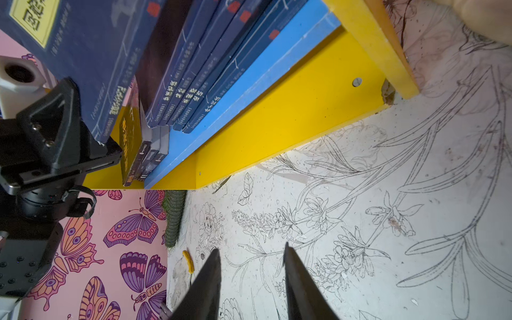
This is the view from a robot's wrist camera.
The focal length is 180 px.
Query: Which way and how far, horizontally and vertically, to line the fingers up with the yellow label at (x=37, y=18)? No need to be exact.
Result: left: 17 cm and up: 11 cm
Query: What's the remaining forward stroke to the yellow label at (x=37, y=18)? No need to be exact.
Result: 11 cm
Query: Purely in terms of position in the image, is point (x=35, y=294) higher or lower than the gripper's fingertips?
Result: lower
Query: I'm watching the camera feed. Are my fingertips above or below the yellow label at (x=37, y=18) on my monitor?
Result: below
